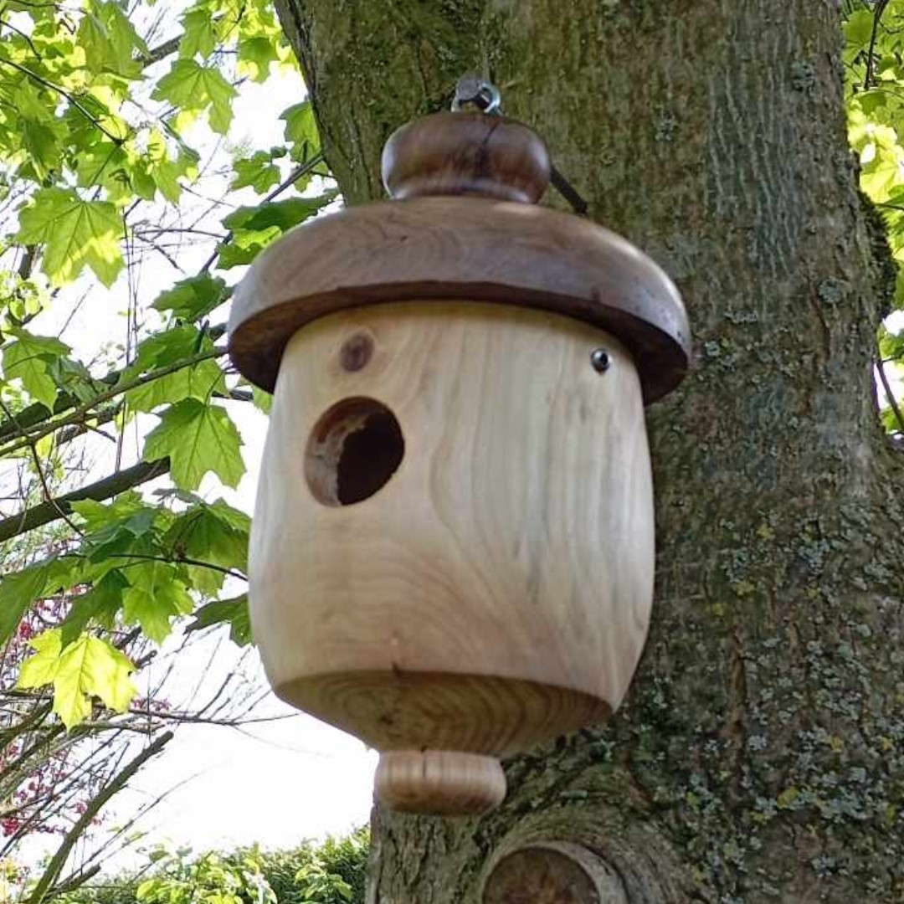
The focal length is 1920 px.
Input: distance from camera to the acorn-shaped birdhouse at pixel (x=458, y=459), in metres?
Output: 0.58 m
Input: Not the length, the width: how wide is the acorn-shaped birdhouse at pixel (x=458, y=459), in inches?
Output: 5 in
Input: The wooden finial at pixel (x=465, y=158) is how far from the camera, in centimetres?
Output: 64 cm
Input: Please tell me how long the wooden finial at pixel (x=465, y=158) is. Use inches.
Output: 2 in
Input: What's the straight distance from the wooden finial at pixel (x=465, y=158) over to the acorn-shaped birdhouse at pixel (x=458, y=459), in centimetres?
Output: 11 cm
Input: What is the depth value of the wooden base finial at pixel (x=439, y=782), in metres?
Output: 0.59 m
